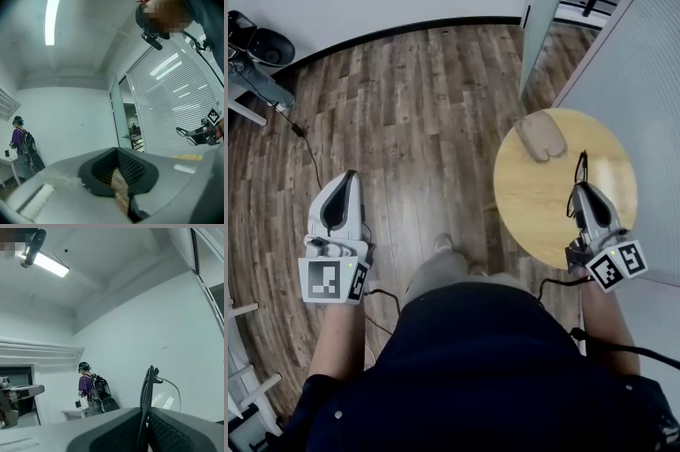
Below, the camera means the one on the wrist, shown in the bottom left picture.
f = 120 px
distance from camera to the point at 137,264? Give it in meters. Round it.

Its depth is about 2.33 meters.

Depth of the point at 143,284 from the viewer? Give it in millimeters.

Estimated at 2192 millimeters.

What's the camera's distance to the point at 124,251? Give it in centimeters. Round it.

The point at 124,251 sits about 213 centimeters away.

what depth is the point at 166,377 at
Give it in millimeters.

Maybe 1626 millimeters.

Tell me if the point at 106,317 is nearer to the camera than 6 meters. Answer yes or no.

yes

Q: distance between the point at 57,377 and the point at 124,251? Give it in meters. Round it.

About 3.00 meters.

